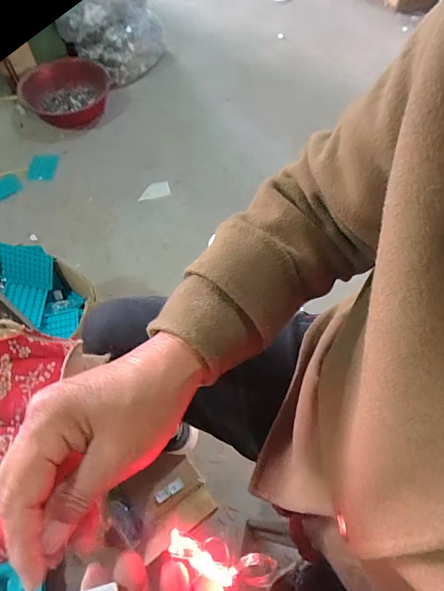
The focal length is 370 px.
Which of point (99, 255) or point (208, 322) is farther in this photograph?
point (99, 255)

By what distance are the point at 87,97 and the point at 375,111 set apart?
64.10 inches

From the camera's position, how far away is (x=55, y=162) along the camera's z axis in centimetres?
142.4

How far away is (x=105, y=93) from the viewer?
5.289 ft

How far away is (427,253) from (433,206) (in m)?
0.020

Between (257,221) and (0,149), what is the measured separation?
4.497 feet

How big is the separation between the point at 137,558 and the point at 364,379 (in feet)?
0.512

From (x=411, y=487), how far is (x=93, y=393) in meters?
0.166

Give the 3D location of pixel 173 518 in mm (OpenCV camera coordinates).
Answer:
(-82, 378, 629)

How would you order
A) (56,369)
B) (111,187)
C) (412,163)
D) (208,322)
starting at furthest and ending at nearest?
(111,187) → (56,369) → (208,322) → (412,163)

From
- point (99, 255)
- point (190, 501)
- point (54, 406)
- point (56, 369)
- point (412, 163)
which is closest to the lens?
point (412, 163)

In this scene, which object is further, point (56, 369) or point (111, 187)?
point (111, 187)

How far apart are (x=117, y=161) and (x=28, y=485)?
149.7 centimetres

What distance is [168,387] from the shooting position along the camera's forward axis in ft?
0.692

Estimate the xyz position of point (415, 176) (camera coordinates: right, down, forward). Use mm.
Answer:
(85, -53, 164)

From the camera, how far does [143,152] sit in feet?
4.958

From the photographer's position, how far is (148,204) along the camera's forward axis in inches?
53.70

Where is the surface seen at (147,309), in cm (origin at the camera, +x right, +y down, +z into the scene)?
(-8.2, 1.5, 40.7)

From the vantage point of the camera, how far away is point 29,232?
1238 mm

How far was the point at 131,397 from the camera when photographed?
19.9 centimetres

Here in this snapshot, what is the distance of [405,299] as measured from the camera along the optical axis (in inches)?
6.77

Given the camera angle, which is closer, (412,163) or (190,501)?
(412,163)

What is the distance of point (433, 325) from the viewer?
0.168 m
